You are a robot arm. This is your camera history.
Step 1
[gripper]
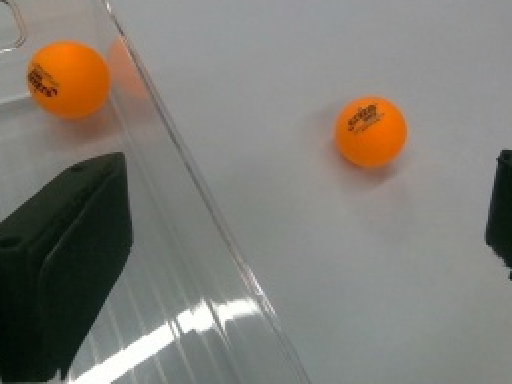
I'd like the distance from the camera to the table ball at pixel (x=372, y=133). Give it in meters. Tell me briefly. The table ball at pixel (x=372, y=133) sits 0.23m from the camera.
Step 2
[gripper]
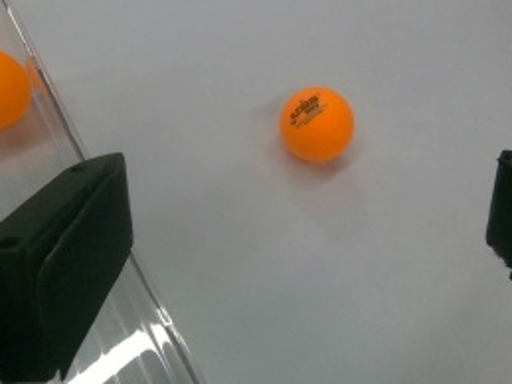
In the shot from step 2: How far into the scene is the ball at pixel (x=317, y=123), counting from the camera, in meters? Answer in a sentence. From the lens, the ball at pixel (x=317, y=123) is about 0.22m away.
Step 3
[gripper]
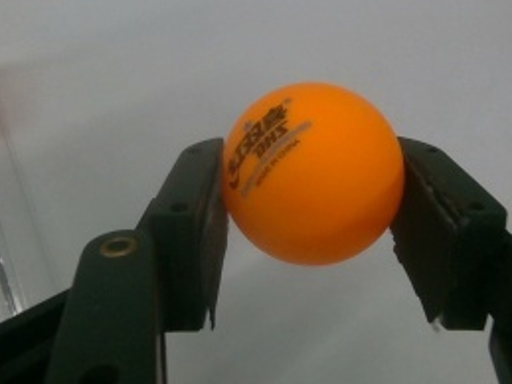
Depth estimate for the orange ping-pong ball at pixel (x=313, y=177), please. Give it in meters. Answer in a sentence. The camera's distance to the orange ping-pong ball at pixel (x=313, y=177) comes out to 0.08m.
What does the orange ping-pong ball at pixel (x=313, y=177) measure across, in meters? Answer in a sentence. The span of the orange ping-pong ball at pixel (x=313, y=177) from edge to edge is 0.04m.
